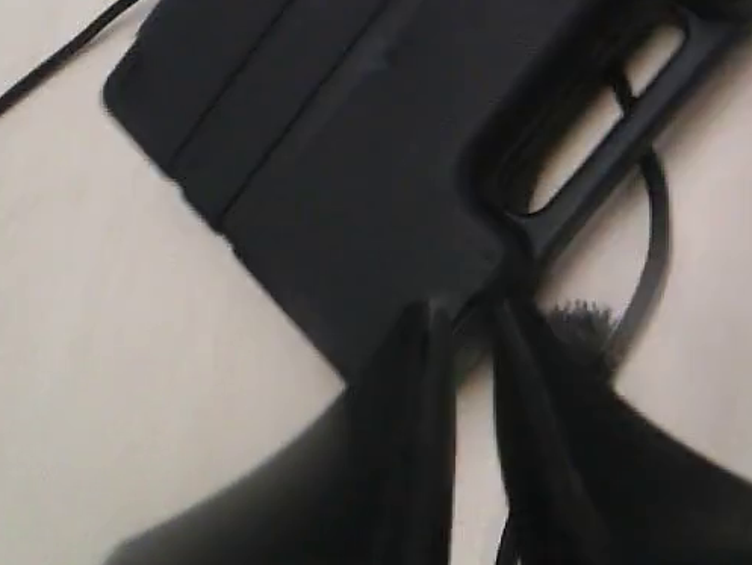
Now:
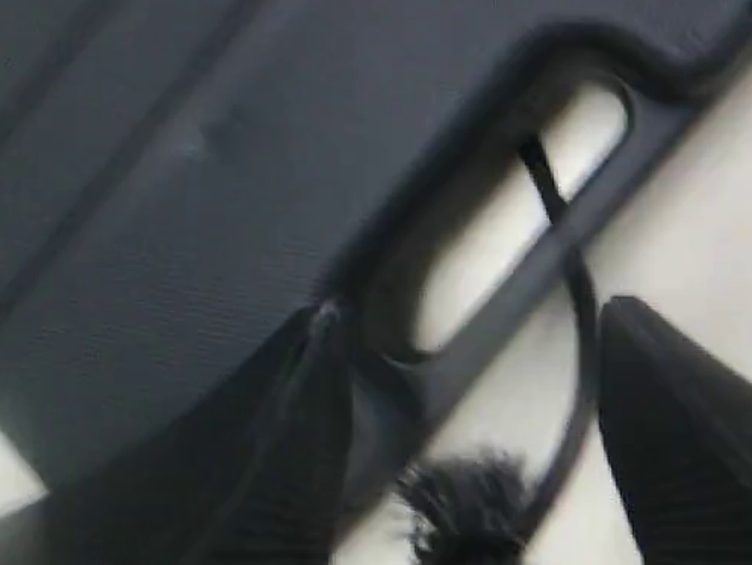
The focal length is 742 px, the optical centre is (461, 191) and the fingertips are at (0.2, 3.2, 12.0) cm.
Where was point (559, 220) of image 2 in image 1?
[631, 112]
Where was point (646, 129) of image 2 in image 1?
[699, 42]
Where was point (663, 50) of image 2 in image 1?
out of view
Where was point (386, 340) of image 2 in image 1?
[510, 208]
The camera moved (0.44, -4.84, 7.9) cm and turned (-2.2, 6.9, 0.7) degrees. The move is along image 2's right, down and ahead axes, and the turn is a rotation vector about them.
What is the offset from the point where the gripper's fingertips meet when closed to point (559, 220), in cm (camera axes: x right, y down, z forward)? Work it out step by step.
Match in image 1: (631, 112)
Lens distortion: small
With the camera's turn undone = (631, 112) rotated by (2.2, -6.9, -0.7) degrees = (538, 83)
Shift in y = 83 - 220 = -137 px
Pixels from centre = 83 - 191 = -108 px
Depth = (focal length × move down - pixels from centre × move ahead) / shift = (742 × (-4.84) - (-108) × 7.9) / (-137) = (-3591.28 - (-853.2)) / (-137) = -2738.08 / (-137) = 20.0 cm
Right of the camera = (x - centre x) × depth / focal length = (559 - 461) × 20.0 / 742 = 2.6 cm
Down from the camera = (y - centre y) × depth / focal length = (220 - 191) × 20.0 / 742 = 0.8 cm
From the fingertips = (right, down, depth) - fingertips = (2.6, 0.8, 20.0) - (0.2, 3.2, 12.0) = (2.4, -2.4, 8.0) cm
Would the fingertips close on that exact spot? no
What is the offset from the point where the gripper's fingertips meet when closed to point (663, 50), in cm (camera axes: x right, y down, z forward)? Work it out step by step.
Match in image 1: out of view, so can't triangulate
Depth ≈ 18.1 cm
Right of the camera = (x - centre x) × depth / focal length = (663 - 461) × 18.1 / 742 = 4.9 cm
Down from the camera = (y - centre y) × depth / focal length = (50 - 191) × 18.1 / 742 = -3.4 cm
From the fingertips = (right, down, depth) - fingertips = (4.9, -3.4, 18.1) - (0.2, 3.2, 12.0) = (4.7, -6.6, 6.1) cm
Would the fingertips close on that exact spot? no
